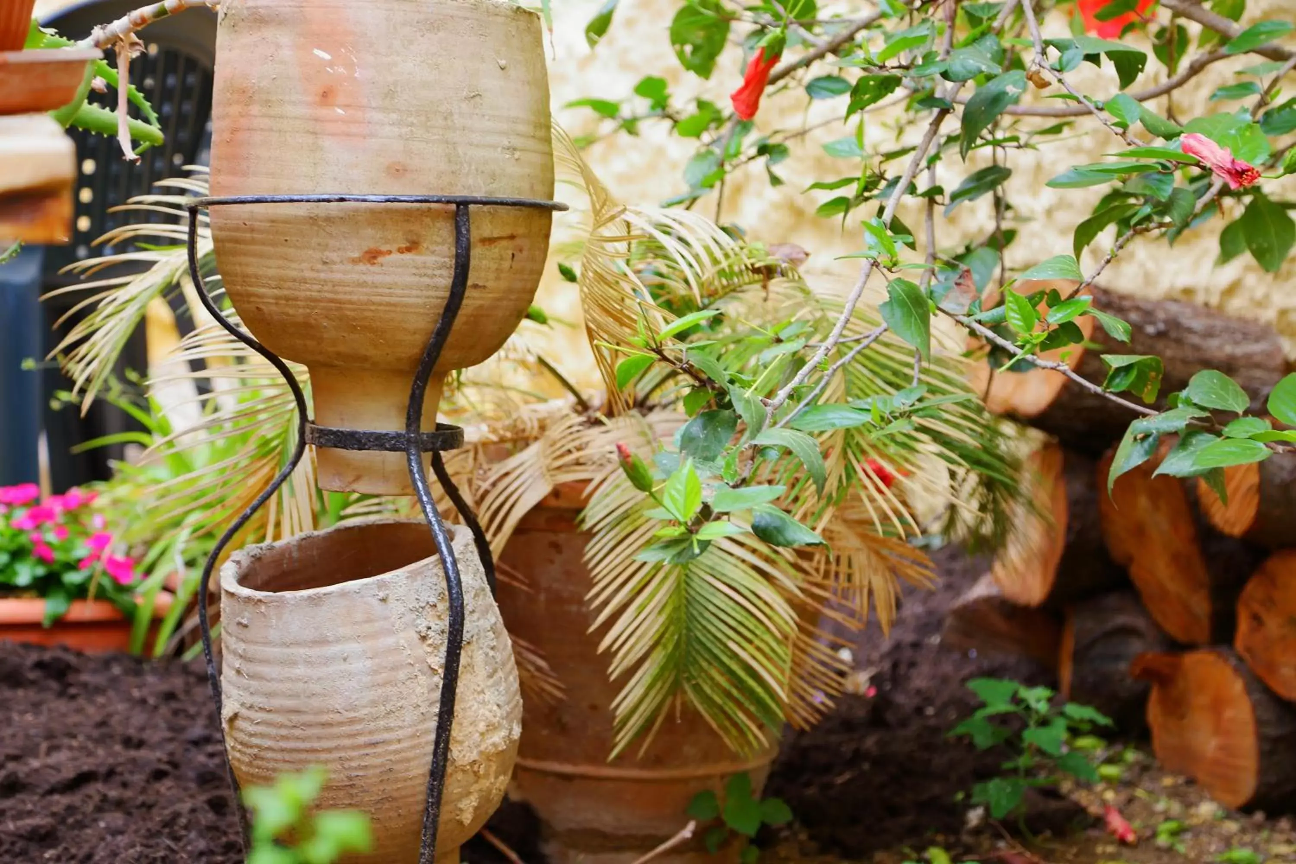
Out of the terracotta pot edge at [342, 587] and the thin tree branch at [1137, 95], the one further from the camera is the thin tree branch.
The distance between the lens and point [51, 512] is 8.6 ft.
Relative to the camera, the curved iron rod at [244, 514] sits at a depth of 5.1 ft.
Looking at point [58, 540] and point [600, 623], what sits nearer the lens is point [600, 623].
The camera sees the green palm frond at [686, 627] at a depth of 5.6 ft.
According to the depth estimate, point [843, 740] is 7.6 ft from the camera.
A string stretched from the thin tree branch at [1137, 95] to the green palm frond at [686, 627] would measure 2.2 ft.
